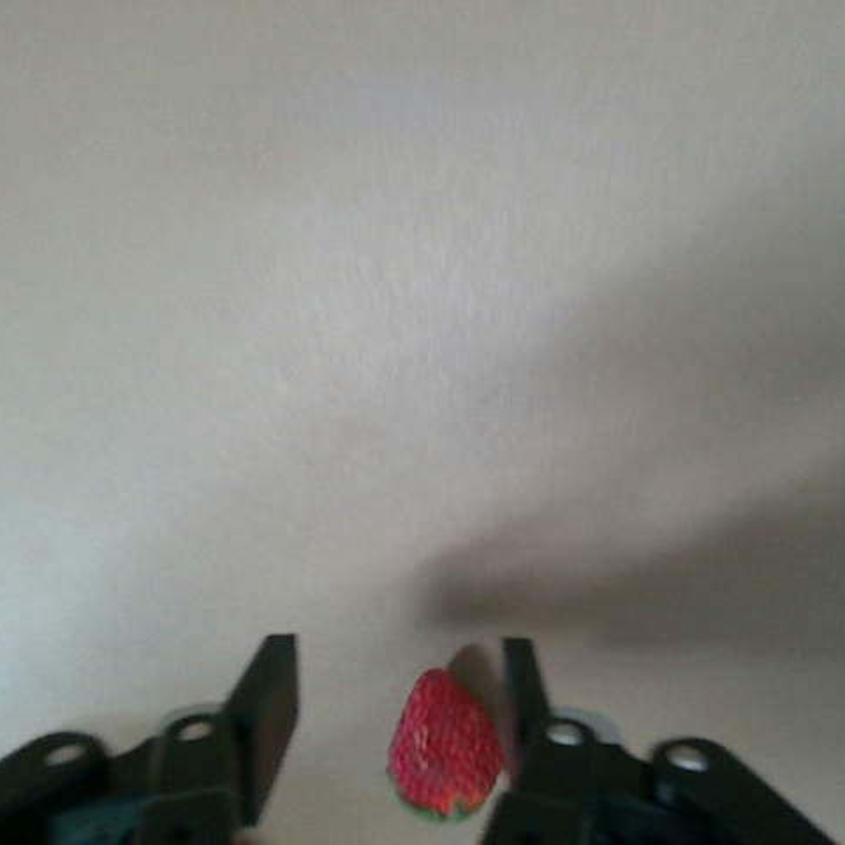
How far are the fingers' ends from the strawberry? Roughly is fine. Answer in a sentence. The strawberry is 3cm away.
